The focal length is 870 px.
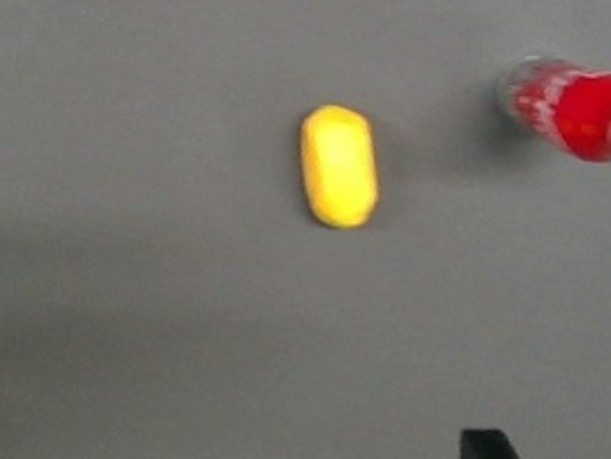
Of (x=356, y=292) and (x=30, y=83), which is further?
(x=356, y=292)

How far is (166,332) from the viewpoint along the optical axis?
2.056 ft

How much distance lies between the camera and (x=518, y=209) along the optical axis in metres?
0.62

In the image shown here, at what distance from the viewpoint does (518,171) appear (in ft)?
2.00

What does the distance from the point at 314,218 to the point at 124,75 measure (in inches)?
6.49

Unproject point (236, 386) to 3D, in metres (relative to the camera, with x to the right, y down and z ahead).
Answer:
(-0.052, 0.113, 0.642)

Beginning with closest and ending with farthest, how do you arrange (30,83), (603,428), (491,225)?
1. (30,83)
2. (491,225)
3. (603,428)

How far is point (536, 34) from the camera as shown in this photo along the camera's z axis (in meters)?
0.58

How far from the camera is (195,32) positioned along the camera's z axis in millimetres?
568

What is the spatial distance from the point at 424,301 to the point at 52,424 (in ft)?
0.94

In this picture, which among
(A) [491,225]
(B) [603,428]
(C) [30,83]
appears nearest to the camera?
(C) [30,83]

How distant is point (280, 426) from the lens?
653 millimetres

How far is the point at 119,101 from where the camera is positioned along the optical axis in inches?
22.75

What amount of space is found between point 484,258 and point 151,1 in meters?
0.29

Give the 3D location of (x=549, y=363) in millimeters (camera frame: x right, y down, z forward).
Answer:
(177, 96, 652)

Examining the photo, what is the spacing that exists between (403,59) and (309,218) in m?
0.13

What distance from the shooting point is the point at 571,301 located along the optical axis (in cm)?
64.0

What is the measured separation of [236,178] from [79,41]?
14.2 centimetres

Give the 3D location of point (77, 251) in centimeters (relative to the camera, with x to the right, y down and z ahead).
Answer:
(-16.2, 1.5, 60.5)

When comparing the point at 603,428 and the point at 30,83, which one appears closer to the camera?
the point at 30,83

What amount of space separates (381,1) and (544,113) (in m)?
0.14

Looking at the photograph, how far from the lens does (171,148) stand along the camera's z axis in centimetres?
58.9
